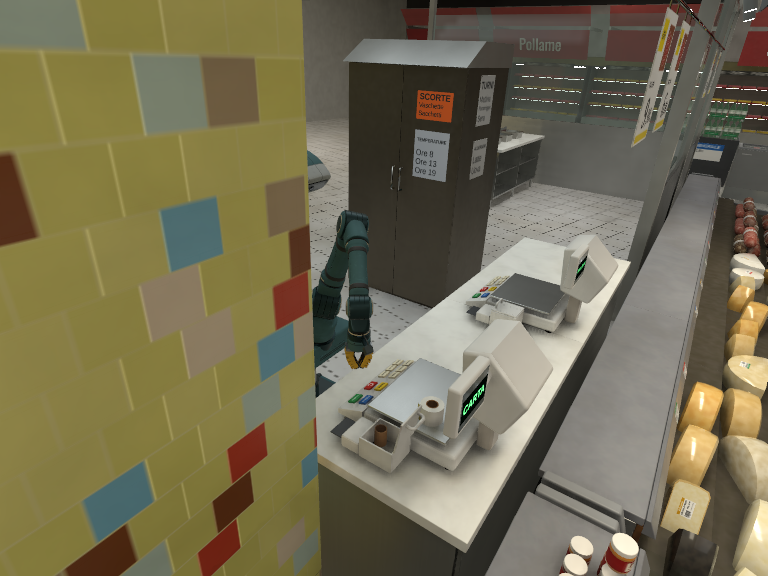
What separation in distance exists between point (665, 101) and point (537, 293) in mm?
1006

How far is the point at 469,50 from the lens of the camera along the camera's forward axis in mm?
3318

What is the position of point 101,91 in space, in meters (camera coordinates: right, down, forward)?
(-0.359, -0.250, 0.598)

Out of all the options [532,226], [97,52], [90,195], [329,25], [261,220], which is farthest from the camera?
[329,25]

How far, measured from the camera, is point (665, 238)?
3444 millimetres

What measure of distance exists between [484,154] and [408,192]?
0.706 metres

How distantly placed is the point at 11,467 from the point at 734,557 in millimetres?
1930

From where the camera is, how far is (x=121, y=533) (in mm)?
818

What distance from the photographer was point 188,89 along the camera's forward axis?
692mm

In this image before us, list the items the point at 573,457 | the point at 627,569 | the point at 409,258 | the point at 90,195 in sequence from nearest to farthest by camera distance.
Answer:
the point at 90,195 < the point at 627,569 < the point at 573,457 < the point at 409,258

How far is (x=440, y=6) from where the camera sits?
1682.5cm

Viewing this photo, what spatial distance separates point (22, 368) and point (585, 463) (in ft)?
4.832

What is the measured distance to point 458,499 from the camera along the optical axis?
4.398 feet

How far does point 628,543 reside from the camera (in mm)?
1013

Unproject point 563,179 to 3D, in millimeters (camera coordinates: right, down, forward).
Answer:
(3191, -1929, 8362)

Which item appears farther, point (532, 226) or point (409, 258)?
point (532, 226)

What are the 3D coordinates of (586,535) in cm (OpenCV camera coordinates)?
(53.9, 65.9, 125.3)

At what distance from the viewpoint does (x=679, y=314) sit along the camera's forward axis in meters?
2.393

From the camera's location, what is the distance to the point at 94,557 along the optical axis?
78.6cm

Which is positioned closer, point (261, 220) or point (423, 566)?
point (261, 220)

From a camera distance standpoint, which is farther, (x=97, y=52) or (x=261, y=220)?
(x=261, y=220)

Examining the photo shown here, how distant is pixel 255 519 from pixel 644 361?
1.680m

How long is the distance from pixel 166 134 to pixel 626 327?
2196 millimetres
